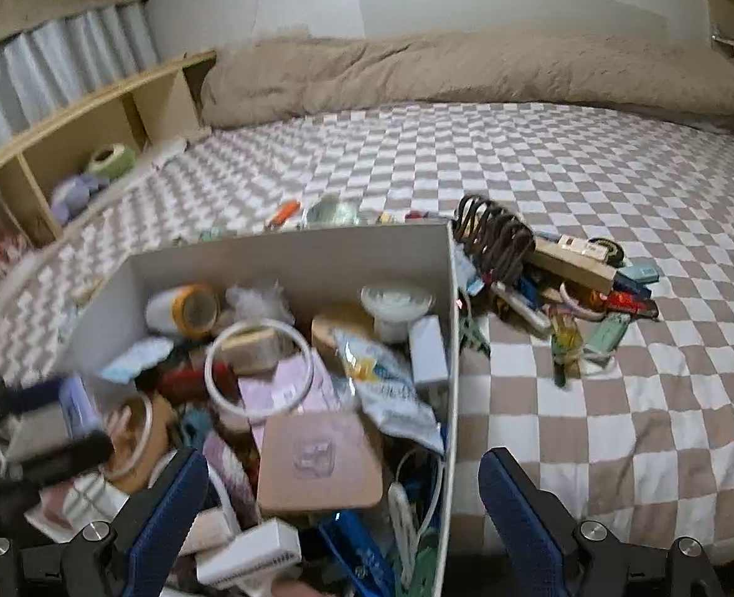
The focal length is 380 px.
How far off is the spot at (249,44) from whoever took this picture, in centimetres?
111.5 centimetres
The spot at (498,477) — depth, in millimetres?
98 millimetres
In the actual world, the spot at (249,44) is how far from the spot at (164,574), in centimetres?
148.4 centimetres
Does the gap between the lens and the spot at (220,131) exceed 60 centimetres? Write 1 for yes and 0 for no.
1
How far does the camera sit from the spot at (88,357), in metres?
0.274 metres
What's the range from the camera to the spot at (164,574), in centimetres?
6.6 centimetres
